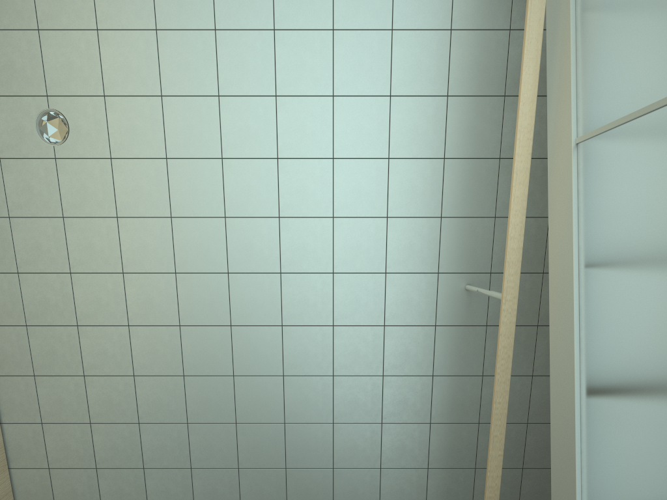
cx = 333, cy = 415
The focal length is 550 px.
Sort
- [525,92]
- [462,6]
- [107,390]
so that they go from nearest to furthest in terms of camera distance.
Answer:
[525,92] → [462,6] → [107,390]

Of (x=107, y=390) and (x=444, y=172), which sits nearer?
(x=444, y=172)

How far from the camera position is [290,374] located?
11.8 feet

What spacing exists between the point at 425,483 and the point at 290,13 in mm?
2900

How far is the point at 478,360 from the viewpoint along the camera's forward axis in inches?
140

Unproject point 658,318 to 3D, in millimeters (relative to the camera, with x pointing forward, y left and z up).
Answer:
(1611, -947, 282)

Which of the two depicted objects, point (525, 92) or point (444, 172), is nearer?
point (525, 92)

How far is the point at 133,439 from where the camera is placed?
3.71 metres

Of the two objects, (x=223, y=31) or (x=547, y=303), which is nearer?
(x=223, y=31)

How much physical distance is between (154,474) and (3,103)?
92.8 inches

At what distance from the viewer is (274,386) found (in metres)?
3.61

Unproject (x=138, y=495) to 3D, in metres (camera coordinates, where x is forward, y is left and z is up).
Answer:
(3.83, 1.35, -0.56)

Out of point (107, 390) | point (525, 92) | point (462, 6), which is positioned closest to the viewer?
point (525, 92)

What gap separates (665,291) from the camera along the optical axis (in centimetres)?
158

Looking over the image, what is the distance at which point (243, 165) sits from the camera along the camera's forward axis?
3.23 meters

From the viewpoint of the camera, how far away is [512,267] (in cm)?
256

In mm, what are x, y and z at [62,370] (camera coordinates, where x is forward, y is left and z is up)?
(3575, 1753, 294)

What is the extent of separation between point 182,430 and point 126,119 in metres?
1.87

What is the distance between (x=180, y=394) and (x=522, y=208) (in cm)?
231

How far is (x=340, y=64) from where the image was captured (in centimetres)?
308

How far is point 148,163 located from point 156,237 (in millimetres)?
416

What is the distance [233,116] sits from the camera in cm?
315

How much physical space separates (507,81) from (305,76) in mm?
1131
